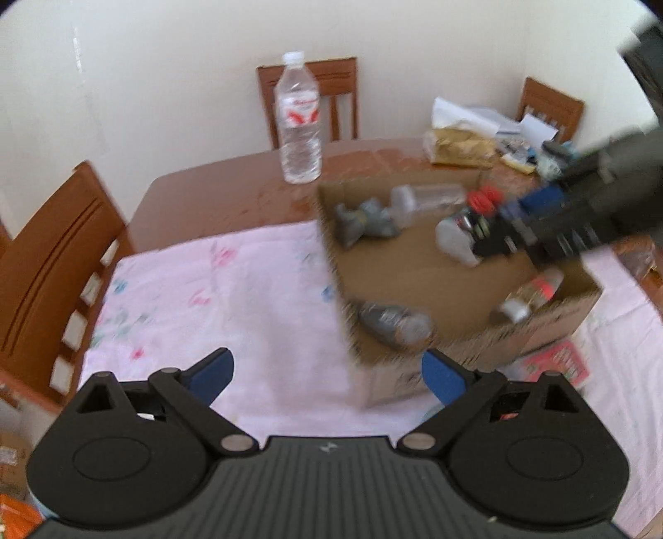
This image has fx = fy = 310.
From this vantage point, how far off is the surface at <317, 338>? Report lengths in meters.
0.287
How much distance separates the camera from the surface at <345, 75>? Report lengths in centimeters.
101.2
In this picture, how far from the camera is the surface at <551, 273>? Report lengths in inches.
9.8
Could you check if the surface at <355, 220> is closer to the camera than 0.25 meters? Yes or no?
no
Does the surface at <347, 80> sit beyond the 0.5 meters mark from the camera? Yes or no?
yes
